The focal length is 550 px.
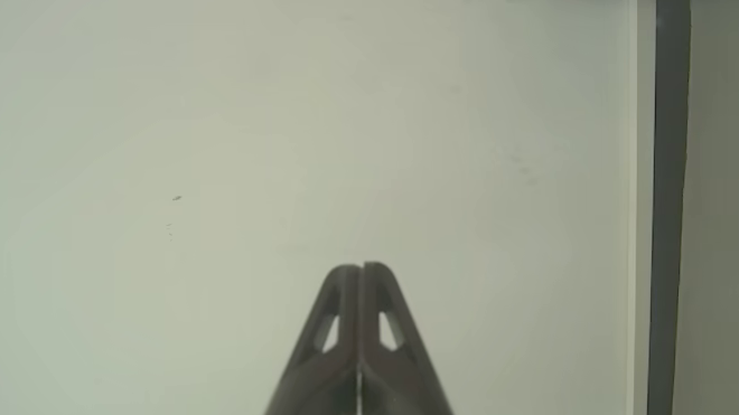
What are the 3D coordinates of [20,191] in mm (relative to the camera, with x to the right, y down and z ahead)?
(-340, -15, 544)

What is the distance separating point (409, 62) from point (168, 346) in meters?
0.404

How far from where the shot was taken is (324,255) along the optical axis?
609mm

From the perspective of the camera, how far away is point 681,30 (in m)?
0.595

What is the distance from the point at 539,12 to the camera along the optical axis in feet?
1.906

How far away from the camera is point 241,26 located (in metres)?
0.544

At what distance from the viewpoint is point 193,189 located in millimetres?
571

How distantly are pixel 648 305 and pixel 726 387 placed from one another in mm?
128

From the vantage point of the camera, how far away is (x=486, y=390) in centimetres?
68.4

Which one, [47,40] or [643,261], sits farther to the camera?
[643,261]

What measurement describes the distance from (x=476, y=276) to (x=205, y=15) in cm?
39.8

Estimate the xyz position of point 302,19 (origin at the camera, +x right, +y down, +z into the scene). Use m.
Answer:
(-0.063, -0.179, 0.550)

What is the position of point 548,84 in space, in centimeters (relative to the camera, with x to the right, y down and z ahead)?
(19.3, -13.2, 60.3)

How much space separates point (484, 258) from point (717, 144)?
0.269m

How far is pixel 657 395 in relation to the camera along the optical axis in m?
0.682

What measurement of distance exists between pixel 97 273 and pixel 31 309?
0.081 metres

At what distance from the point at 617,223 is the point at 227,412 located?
1.705 feet

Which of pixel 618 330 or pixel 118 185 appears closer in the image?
pixel 118 185

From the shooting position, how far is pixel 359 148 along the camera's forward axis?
588mm

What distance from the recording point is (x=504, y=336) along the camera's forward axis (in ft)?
2.195

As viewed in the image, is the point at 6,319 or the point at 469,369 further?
the point at 469,369
